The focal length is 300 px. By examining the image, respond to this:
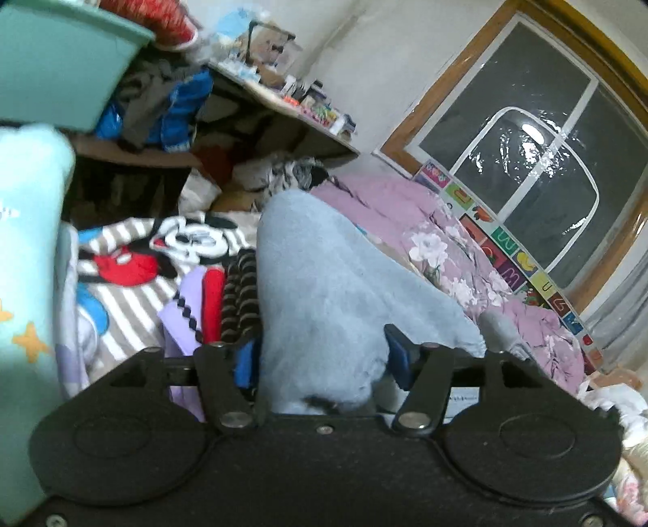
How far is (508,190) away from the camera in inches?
53.70

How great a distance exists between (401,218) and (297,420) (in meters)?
1.27

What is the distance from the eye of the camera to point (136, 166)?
2.039 ft

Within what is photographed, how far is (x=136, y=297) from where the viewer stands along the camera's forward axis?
0.781ft

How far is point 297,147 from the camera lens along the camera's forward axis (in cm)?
167.1

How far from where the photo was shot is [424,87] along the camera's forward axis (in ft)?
4.68

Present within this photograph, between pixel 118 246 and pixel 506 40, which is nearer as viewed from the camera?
pixel 118 246

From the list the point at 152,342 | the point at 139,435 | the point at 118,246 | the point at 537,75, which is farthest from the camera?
the point at 537,75

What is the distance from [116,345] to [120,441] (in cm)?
18.9

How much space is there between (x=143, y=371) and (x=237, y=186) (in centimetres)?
143.9

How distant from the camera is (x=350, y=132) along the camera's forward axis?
1531 millimetres

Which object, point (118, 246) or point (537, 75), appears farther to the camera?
point (537, 75)

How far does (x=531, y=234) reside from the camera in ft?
4.41

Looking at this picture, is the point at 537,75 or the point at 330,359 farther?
the point at 537,75

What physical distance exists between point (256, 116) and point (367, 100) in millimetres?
642

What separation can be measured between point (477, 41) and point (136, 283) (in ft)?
6.45

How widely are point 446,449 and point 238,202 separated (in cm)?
145.0

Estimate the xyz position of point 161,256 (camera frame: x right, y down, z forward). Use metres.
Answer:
(-0.184, -0.006, 0.303)

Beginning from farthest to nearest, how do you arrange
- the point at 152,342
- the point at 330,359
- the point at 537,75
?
the point at 537,75
the point at 152,342
the point at 330,359

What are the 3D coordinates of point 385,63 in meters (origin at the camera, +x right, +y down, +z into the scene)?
(0.350, -1.151, 1.469)

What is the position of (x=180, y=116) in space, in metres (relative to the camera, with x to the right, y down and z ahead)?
(-0.406, -0.402, 0.703)

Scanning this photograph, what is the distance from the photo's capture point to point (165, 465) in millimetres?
41

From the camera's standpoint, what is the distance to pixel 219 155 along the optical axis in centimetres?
144.0
